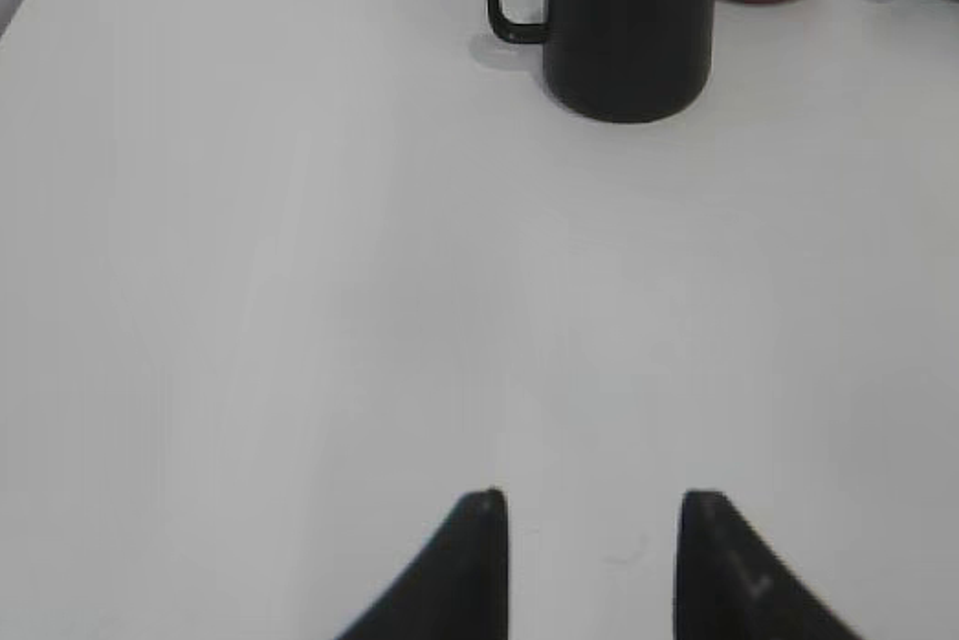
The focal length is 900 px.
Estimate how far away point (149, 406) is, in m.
0.34
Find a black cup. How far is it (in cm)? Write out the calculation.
Position in the image: (624, 33)
Endpoints: (488, 13), (712, 13)
Apparent size = 712 - 488 = 224 px
Physical size: about 11.6 cm
Distance = focal length * physical size / apparent size = 900 * 11.6 / 224 = 46.6 cm
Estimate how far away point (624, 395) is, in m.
0.35
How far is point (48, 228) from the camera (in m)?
0.41
